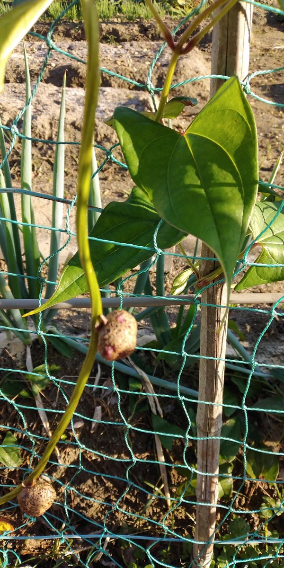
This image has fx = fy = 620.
Please determine how far apart the knobby aerial tuber near 117,335 and the heart-shaped green leaf near 199,169 are.
a) 10 inches
b) 5 inches
b
So how far away from us is the knobby aerial tuber near 117,335 in this picture?
a) 118 inches
b) 24 inches
c) 11 inches
d) 54 inches
c
Depth estimate for the heart-shaped green leaf near 199,169, please.
a) 14 inches
b) 25 inches
c) 7 inches
a
I need to know: is the surface at 247,154 over 8.3 inches from the camera?
a) Yes
b) No
a
What's the z-distance of the surface at 111,345 from the camera?
a) 11 inches
b) 7 inches
c) 4 inches
a
What's the distance from my viewpoint to the surface at 208,235?
a) 30 inches
b) 46 inches
c) 19 inches
d) 13 inches
d
